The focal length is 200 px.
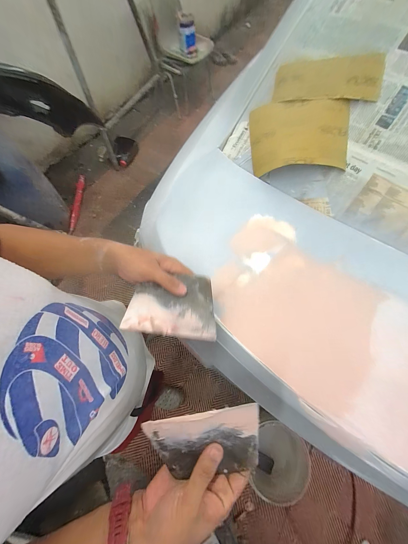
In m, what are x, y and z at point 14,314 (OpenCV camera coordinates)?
(-0.195, 0.043, 0.206)

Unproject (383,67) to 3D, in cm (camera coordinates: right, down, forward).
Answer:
(38.9, -44.3, 43.7)

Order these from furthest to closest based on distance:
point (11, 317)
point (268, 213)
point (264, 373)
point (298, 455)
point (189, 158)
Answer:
point (298, 455), point (189, 158), point (268, 213), point (264, 373), point (11, 317)

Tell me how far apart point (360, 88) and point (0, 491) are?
82.2 cm

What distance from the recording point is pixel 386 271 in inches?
15.85

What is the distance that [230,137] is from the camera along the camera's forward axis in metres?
0.53

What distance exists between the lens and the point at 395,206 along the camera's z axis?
42.8 centimetres

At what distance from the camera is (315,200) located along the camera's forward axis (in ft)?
1.50

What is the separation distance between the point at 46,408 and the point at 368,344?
19.45 inches

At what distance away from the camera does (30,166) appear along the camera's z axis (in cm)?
111.3

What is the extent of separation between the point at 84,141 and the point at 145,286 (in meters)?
2.38

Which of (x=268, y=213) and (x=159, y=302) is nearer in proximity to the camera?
(x=159, y=302)

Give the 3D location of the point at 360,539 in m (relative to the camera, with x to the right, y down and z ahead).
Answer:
(0.828, 1.411, 1.063)

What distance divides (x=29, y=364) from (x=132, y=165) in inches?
84.57

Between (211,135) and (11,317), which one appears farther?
(211,135)

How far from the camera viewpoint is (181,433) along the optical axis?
257 millimetres

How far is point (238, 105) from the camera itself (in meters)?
0.56

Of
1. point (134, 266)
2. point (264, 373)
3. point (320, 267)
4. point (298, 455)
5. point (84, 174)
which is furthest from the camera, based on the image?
point (84, 174)

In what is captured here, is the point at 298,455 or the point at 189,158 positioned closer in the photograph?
the point at 189,158

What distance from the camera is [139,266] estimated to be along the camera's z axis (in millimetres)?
310

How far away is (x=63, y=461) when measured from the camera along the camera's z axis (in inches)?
9.18

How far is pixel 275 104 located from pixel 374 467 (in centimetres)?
73.8

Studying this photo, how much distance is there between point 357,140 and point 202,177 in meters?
0.35
